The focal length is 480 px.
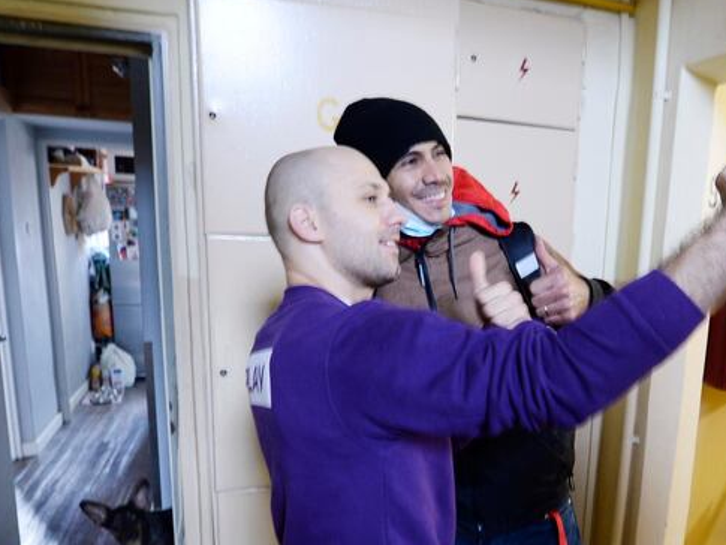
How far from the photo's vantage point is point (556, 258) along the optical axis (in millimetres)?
1236

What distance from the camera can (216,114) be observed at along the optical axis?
1334 millimetres

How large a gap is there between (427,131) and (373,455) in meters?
0.80

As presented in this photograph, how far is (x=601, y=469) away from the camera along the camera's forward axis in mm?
1954

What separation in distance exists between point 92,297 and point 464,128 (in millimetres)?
4509

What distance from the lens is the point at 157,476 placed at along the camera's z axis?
2350 millimetres

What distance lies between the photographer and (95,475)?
3.00m

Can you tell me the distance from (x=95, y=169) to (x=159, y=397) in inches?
132

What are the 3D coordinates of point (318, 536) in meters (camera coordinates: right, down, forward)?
(-0.08, 0.43, 0.77)

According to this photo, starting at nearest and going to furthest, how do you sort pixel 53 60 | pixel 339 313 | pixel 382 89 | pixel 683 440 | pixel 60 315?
pixel 339 313, pixel 382 89, pixel 683 440, pixel 53 60, pixel 60 315

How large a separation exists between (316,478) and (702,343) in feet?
5.22

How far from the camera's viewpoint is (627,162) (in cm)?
191

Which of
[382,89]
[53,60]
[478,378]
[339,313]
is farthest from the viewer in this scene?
[53,60]

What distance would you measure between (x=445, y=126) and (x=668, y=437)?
132cm

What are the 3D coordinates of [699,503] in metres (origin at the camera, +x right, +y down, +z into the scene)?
(1.44, 1.01, 2.22)

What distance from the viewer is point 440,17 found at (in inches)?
60.4

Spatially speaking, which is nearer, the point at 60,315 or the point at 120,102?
the point at 120,102

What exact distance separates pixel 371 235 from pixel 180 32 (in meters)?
0.96

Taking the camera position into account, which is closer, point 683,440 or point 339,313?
point 339,313

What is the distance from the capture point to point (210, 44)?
132 centimetres

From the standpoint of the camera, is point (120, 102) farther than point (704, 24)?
Yes

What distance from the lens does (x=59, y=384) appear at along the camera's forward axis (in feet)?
12.3

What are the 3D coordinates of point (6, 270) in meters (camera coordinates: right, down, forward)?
(-2.39, -0.01, 3.01)
